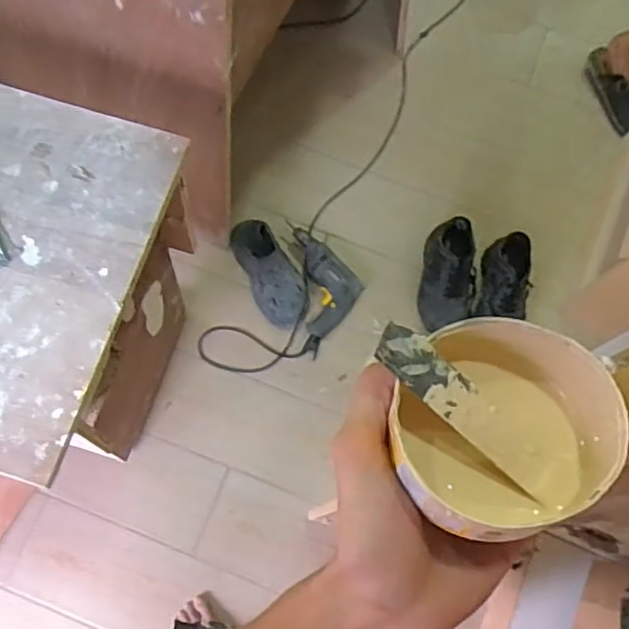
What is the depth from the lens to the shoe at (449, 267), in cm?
145.8
